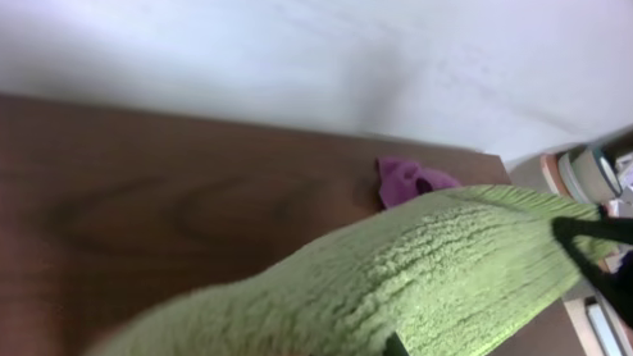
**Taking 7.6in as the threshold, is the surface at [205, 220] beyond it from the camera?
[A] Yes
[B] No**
A

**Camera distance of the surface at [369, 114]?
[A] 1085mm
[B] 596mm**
B

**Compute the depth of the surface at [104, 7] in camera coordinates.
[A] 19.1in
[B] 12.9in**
B

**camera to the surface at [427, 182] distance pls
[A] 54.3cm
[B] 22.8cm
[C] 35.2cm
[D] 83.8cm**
A

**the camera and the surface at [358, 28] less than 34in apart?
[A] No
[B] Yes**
B

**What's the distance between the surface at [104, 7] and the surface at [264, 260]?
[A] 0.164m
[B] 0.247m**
B

